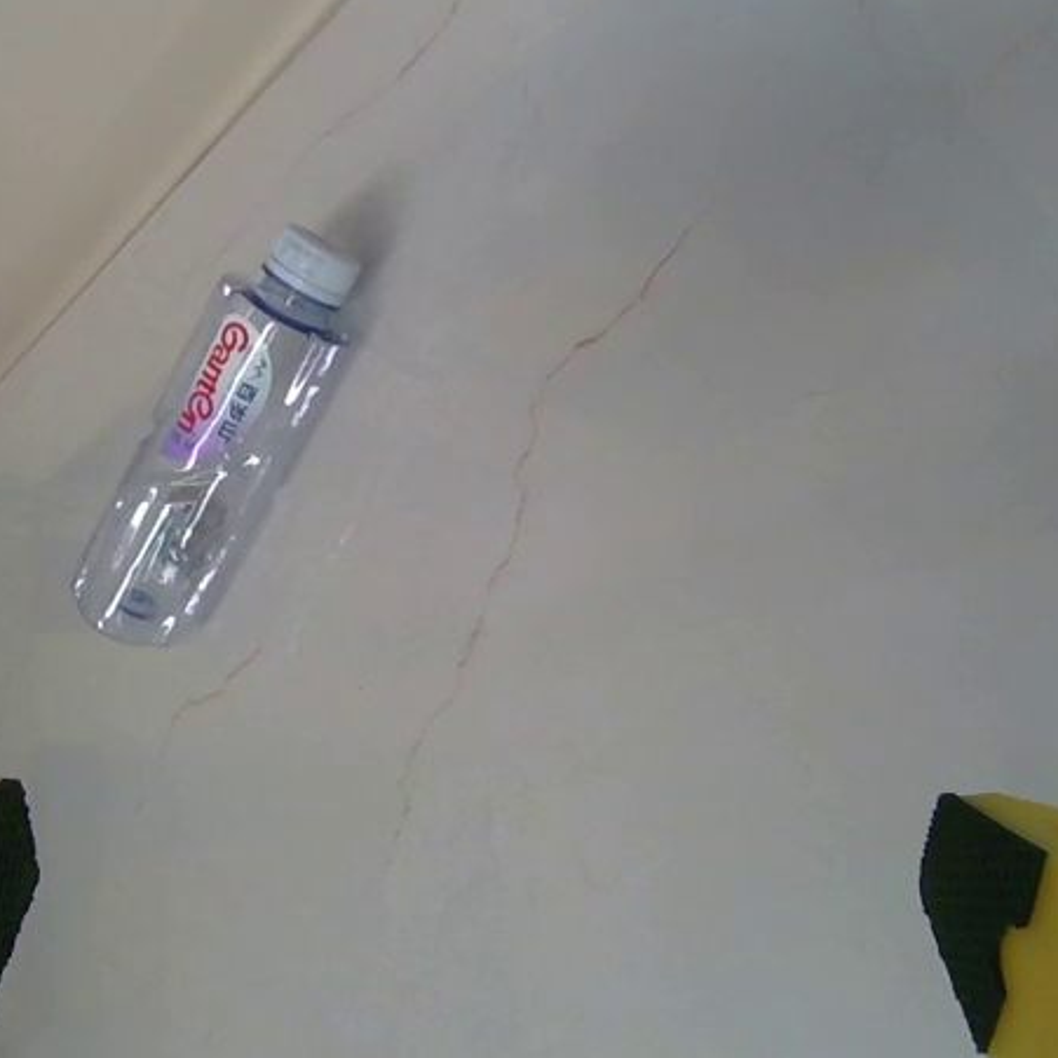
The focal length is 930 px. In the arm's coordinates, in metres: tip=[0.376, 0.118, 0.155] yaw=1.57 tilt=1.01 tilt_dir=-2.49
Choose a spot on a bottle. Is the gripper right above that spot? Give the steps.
Bottle: at (261, 362)
Going straight down, the gripper lands at: (945, 796)
Error right in the picture ≈ -0.201 m
Error up in the picture ≈ 0.147 m
Picture right, in the arm's axes = (cos(yaw), sin(yaw)) = (cos(1.57), sin(1.57)) = (0.001, 1.000)
Picture up, in the arm's axes = (-sin(yaw), cos(yaw)) = (-1.000, 0.001)
Move = error right · picture right + error up · picture up = -0.201 · (0.001, 1.000) + 0.147 · (-1.000, 0.001) = (-0.147, -0.201) m
Goal = tip + move = (0.376, 0.118) + (-0.147, -0.201) = (0.229, -0.083) m
Distance to move = √((-0.147)² + (-0.201)²) = 0.249 m
Lined up (within 0.02 m)? 0.249 ≥ 0.02, so no
